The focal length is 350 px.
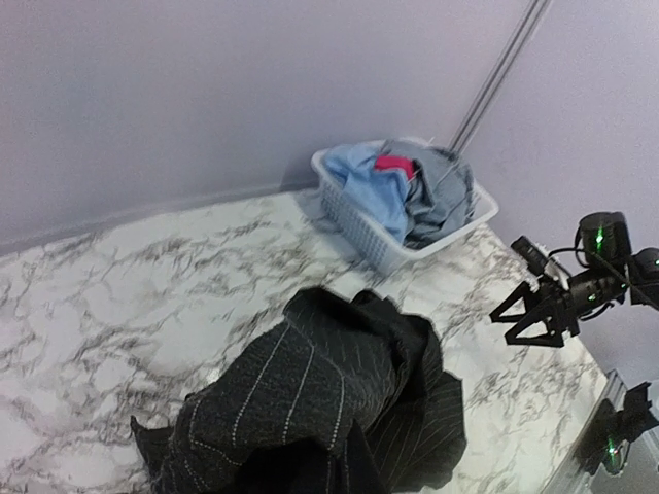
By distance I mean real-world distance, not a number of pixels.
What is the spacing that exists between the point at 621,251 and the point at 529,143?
478mm

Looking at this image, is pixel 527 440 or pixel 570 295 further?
pixel 527 440

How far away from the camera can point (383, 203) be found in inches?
21.39

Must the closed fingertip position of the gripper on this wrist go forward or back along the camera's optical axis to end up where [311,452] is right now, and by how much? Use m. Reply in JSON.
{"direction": "back", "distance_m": 0.020}

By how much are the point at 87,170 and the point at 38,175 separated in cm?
7.8

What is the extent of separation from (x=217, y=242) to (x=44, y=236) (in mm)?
303

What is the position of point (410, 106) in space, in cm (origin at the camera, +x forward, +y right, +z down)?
(69.5, 16.1, -31.9)

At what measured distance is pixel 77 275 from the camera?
0.413 meters

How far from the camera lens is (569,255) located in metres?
0.705

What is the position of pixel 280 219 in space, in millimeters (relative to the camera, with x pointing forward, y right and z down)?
(612, -99, -61)

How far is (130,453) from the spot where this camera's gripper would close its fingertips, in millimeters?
357

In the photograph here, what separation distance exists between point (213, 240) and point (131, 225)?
0.473ft

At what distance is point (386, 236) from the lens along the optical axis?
1.656ft

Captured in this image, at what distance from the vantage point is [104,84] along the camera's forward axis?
34.3cm

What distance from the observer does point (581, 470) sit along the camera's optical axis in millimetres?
435

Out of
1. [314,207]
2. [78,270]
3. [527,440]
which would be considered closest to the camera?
[78,270]

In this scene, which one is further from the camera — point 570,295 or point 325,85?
point 325,85

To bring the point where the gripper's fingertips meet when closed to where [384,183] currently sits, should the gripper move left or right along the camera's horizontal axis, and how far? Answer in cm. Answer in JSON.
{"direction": "right", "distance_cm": 7.7}

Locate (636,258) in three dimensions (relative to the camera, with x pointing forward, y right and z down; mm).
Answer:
(341, 399, 7)

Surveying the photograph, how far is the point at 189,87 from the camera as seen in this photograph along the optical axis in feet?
1.385

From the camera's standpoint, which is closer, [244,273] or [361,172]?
[244,273]

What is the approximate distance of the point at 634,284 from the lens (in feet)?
1.155

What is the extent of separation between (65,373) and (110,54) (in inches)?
15.77

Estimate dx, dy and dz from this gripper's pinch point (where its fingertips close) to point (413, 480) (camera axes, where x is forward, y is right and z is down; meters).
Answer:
(0.266, 0.094, 0.226)

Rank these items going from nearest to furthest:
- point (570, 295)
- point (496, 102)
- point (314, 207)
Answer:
point (570, 295) → point (314, 207) → point (496, 102)

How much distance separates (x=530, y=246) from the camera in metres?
0.410

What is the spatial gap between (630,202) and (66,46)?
100.5 centimetres
